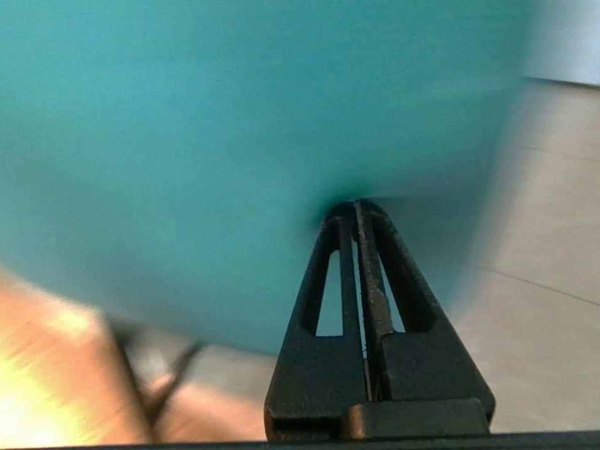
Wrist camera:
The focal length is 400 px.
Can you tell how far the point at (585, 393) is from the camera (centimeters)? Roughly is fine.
Roughly 71 centimeters.
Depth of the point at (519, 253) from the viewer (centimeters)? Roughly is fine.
Roughly 97 centimeters.
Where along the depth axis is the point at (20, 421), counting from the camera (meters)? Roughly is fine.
The depth is 0.79 meters.
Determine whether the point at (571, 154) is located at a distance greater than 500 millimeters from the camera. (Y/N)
Y.
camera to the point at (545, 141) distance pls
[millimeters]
That's 1301 millimeters.
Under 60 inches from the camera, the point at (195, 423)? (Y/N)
Y.
